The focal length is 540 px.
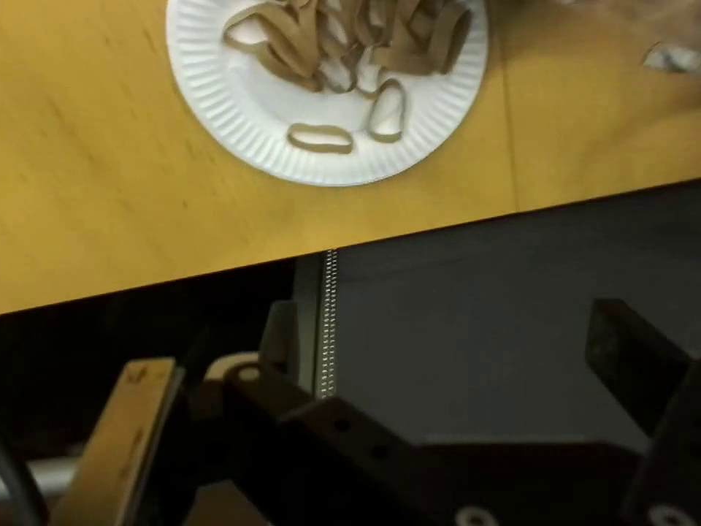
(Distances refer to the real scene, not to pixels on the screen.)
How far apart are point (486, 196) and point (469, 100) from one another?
0.340 feet

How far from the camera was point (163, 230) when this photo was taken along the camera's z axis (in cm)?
52.6

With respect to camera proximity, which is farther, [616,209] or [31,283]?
[31,283]

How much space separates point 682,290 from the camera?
18.11 inches

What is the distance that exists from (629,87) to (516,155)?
0.309 feet

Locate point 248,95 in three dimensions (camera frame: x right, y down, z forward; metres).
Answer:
(-0.079, -0.131, 0.418)

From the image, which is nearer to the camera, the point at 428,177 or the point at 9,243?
the point at 428,177

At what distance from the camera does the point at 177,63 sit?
0.394 m

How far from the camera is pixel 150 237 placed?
0.533 meters

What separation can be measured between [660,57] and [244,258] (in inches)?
15.63

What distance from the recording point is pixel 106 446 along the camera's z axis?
0.089 metres

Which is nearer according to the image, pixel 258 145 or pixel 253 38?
pixel 253 38

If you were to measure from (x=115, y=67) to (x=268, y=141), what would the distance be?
0.126 m

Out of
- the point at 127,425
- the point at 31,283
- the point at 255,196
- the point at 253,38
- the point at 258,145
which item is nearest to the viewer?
the point at 127,425

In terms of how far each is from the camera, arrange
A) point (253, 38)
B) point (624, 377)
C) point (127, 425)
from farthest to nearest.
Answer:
point (253, 38)
point (624, 377)
point (127, 425)

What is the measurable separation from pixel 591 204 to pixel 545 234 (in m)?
0.048

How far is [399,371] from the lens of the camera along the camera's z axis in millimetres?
486

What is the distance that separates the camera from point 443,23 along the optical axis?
355mm

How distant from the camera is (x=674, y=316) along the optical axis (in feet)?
1.489

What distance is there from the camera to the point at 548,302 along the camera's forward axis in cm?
48.5

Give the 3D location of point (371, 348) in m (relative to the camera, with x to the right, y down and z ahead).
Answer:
(0.020, 0.081, 0.504)

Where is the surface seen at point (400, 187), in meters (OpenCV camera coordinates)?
(0.045, -0.068, 0.478)

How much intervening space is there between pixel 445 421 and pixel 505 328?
101 mm
